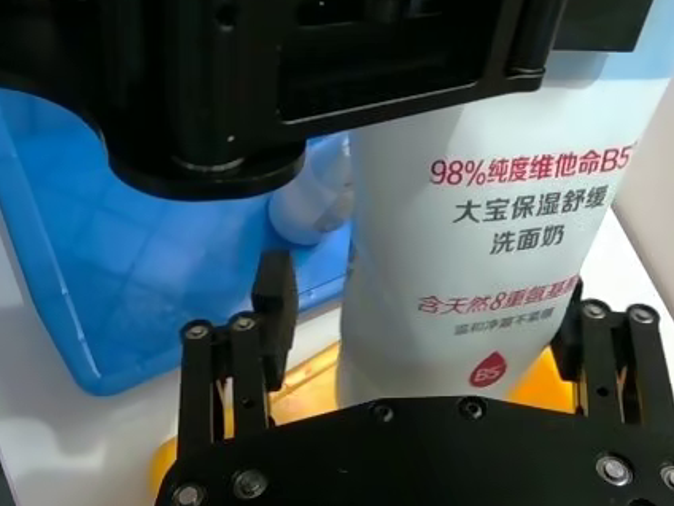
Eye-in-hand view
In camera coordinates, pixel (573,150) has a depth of 10.3 centimeters.
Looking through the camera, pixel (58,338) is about 31.0 centimeters away.
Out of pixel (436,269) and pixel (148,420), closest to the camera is pixel (436,269).
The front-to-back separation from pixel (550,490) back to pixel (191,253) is 30.3 centimeters.
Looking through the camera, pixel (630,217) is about 60.4 centimeters away.
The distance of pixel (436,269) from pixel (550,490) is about 4.4 centimeters.
